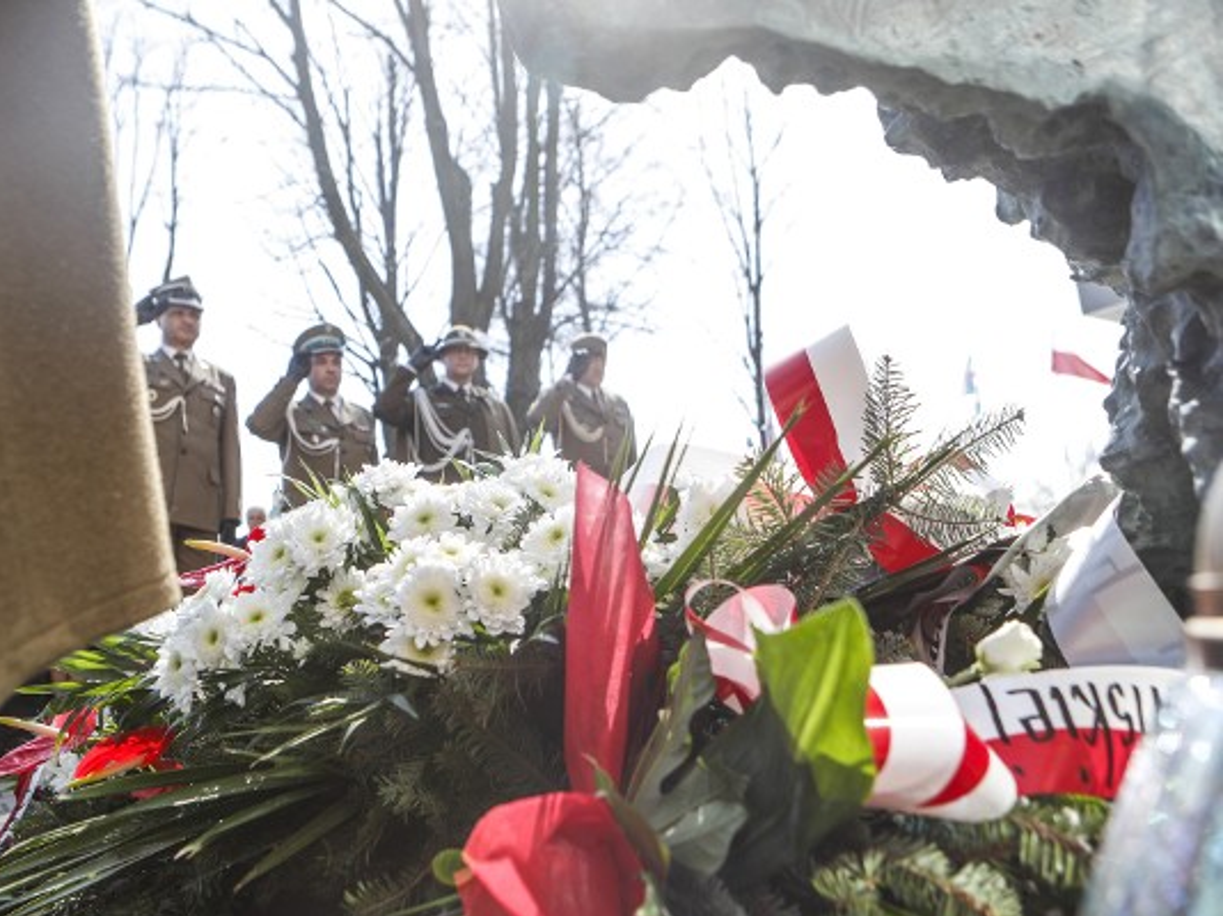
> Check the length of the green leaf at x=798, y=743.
0.6 ft
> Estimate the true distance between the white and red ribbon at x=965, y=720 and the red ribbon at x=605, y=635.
0.9 ft
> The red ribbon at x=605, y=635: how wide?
0.2 ft
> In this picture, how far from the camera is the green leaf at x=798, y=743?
4.1 ft
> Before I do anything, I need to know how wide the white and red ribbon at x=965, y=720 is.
0.3 ft
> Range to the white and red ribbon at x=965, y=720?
4.4 ft
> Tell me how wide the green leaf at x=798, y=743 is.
0.3 ft
